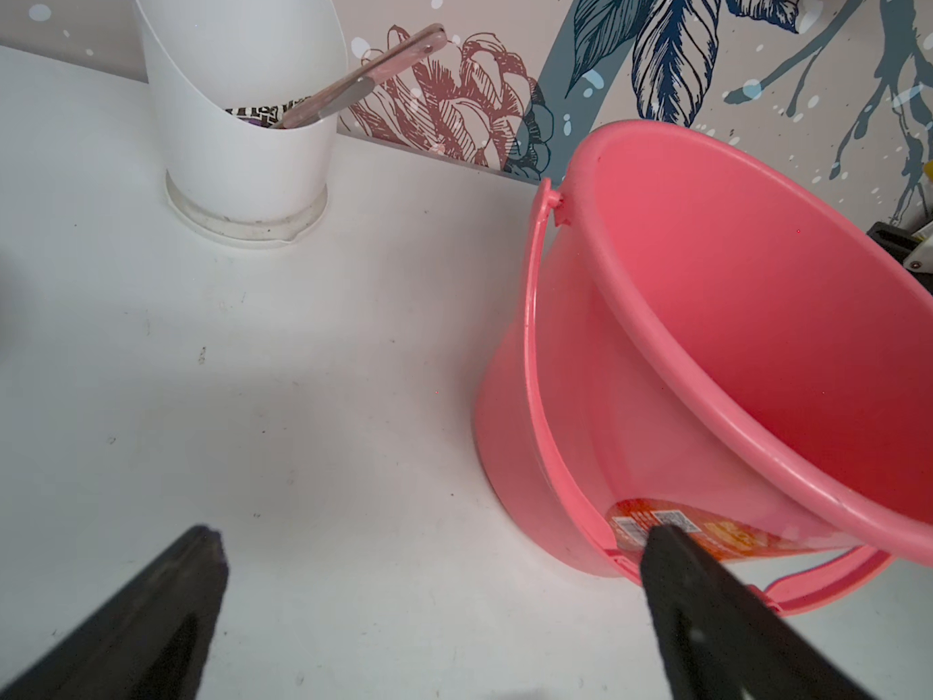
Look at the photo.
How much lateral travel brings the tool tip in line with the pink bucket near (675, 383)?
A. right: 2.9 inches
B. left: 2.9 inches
A
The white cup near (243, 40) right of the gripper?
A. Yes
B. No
B
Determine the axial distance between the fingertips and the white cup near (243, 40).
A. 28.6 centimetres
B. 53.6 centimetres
A
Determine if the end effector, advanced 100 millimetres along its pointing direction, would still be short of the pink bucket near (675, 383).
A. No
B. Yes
A
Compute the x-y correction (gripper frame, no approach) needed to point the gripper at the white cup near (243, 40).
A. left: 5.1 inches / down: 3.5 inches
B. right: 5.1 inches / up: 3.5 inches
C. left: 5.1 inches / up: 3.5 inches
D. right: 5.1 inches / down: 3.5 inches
C
